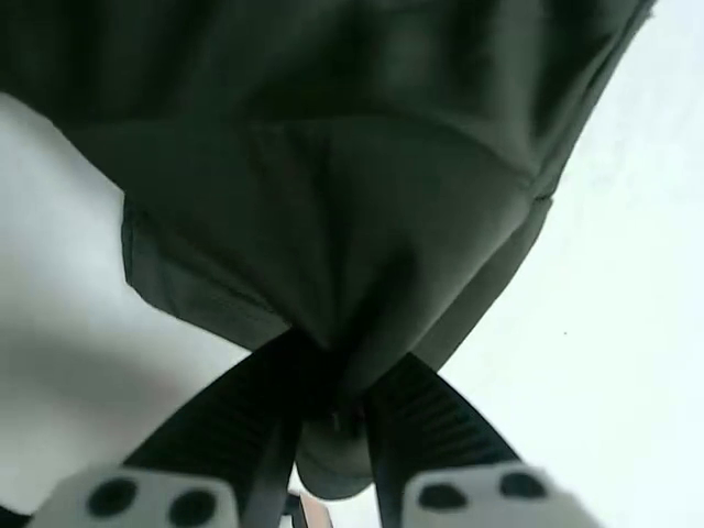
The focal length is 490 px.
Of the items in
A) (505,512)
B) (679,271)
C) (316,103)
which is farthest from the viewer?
(679,271)

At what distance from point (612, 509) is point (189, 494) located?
0.198 metres

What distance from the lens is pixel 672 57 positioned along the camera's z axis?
146 millimetres

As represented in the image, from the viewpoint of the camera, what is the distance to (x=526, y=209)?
0.152m

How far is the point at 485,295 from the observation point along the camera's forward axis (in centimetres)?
16.6

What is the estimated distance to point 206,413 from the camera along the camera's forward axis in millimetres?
95

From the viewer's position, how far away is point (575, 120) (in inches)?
5.79

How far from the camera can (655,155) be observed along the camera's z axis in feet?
0.511

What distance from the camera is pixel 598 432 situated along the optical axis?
191 mm

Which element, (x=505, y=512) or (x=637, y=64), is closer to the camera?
(x=505, y=512)

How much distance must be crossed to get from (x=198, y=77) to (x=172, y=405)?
117 mm

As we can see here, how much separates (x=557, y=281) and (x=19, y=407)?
0.199 metres

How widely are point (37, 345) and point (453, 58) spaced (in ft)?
0.551

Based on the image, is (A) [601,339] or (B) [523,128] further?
(A) [601,339]

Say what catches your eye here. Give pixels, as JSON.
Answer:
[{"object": "shirt", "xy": [329, 209]}]

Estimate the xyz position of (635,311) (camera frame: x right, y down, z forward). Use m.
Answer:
(0.095, 0.017, 0.174)

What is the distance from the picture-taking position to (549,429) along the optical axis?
19.0 centimetres

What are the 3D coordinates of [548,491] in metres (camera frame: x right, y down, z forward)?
(0.027, 0.034, 0.074)
